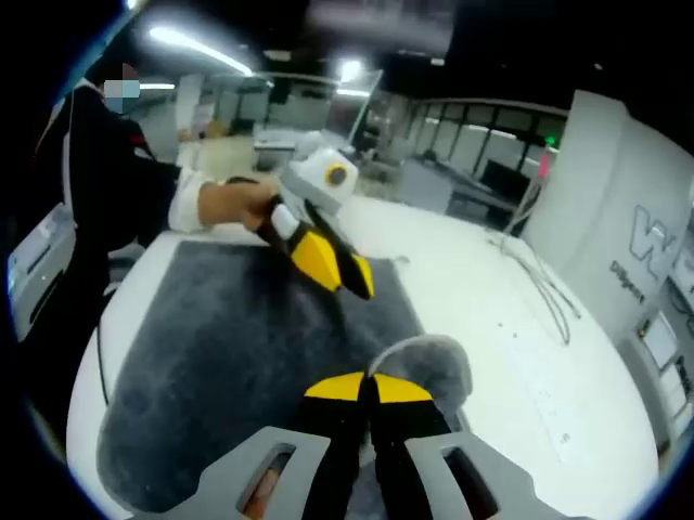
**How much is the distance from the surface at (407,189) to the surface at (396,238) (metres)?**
About 2.133 metres apart.

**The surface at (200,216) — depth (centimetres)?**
Approximately 29.4 centimetres.

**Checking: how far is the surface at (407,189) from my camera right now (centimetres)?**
Looks like 239.5 centimetres.

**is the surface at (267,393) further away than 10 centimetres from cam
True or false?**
True

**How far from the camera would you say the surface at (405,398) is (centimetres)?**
Its depth is about 8.4 centimetres.

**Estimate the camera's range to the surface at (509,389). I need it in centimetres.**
Estimated at 22.3 centimetres.

